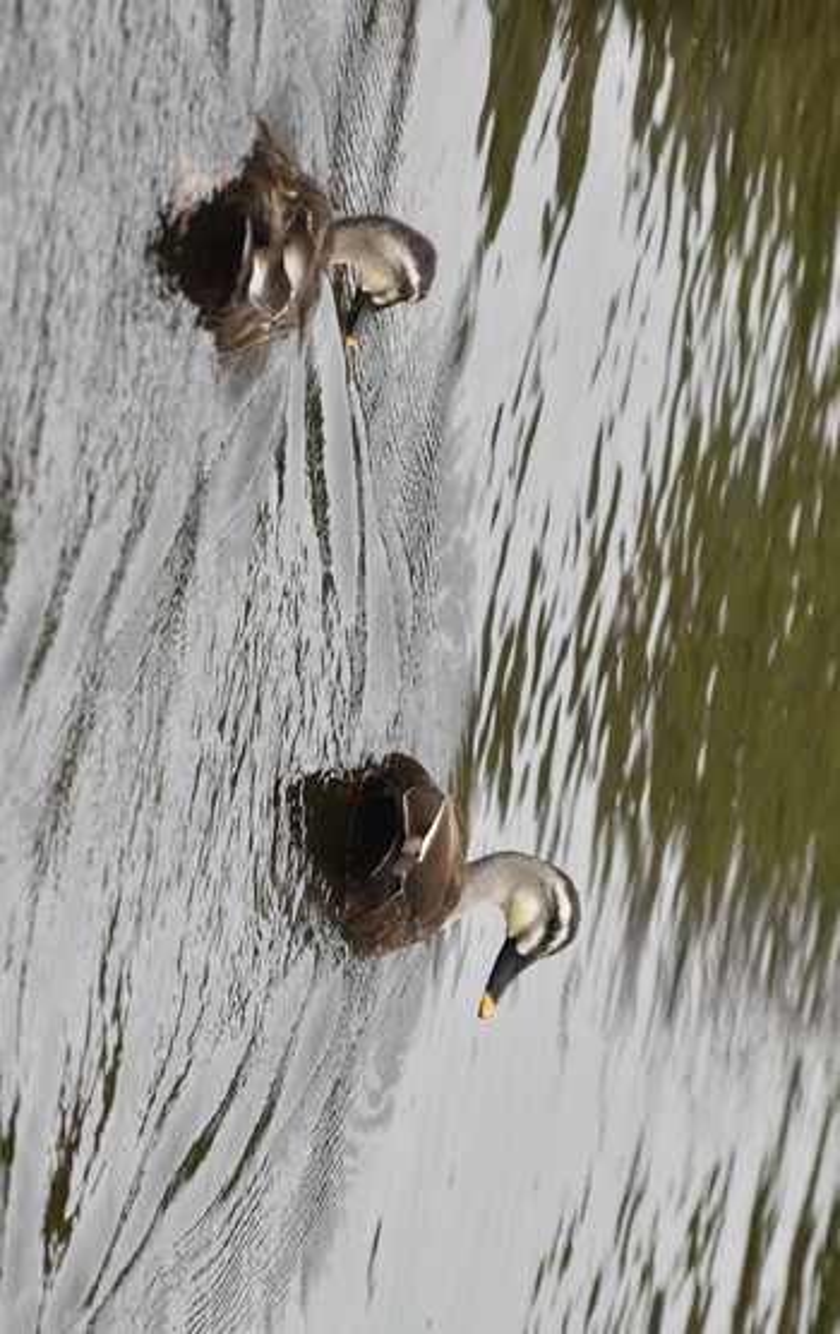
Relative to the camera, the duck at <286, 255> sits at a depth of 128in.
